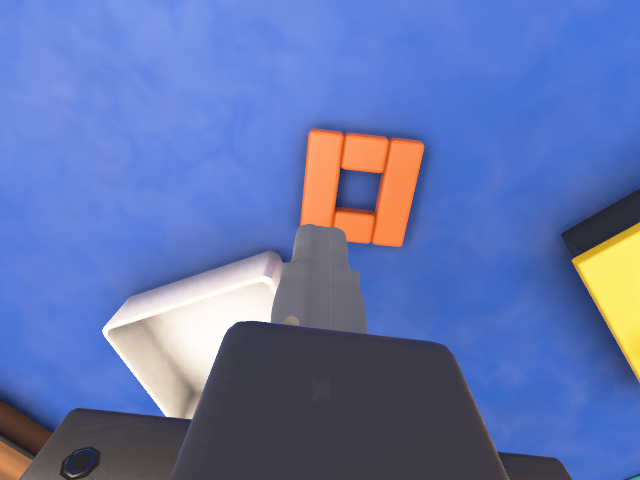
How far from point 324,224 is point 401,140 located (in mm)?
73

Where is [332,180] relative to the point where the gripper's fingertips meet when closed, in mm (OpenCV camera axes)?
(8, -39, 68)

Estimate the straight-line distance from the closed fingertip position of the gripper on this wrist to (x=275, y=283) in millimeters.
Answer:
82

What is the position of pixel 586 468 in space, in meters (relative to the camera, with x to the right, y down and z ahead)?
(0.266, 0.228, 0.370)

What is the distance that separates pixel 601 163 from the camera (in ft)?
0.790

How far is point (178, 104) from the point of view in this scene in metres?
0.230

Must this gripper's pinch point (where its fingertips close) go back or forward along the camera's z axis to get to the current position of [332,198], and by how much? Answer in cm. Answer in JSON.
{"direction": "forward", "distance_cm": 7.3}

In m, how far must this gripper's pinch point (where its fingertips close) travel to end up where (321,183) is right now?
0.078

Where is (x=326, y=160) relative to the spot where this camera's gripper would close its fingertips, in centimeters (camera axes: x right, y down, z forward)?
(0.4, -5.1, 6.3)

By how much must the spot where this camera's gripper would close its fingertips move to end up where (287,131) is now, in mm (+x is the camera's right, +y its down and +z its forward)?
(-21, -70, 67)

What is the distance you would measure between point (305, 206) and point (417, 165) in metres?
0.076

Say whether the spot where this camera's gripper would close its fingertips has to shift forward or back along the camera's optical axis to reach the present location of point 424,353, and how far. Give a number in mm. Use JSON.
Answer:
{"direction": "back", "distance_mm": 121}

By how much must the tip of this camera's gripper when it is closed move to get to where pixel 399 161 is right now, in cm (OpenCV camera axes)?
(4.9, -5.0, 6.2)

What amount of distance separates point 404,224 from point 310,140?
83 mm

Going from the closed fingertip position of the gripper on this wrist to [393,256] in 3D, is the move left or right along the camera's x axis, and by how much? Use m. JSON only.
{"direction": "right", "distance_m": 0.054}

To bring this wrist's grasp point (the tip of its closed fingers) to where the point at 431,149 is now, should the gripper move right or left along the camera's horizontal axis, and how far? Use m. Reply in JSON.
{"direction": "right", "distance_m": 0.072}

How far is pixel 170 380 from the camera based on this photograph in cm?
30.5

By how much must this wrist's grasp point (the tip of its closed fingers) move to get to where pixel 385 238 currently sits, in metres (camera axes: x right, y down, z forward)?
(0.045, -0.002, 0.085)

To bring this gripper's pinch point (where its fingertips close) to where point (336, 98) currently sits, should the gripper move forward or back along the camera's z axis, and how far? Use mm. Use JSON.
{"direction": "forward", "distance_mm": 58}

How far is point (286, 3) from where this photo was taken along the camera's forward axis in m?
0.206
